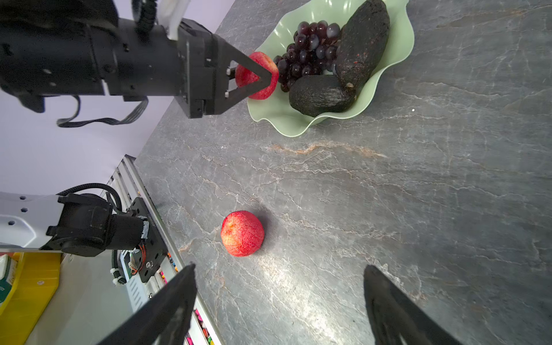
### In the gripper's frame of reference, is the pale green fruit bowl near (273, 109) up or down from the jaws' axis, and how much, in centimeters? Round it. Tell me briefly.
It's 3 centimeters up.

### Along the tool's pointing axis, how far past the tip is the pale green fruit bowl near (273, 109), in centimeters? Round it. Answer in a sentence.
For the fingertips to be even with the pale green fruit bowl near (273, 109), the arm must advance 23 centimeters.

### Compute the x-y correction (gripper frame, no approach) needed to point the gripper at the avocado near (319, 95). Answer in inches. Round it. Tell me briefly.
You'd move 2 inches to the right and 2 inches up.

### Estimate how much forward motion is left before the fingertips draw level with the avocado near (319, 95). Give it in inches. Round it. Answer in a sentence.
In the pointing direction, the distance still to close between the jaws and the avocado near (319, 95) is 8 inches.

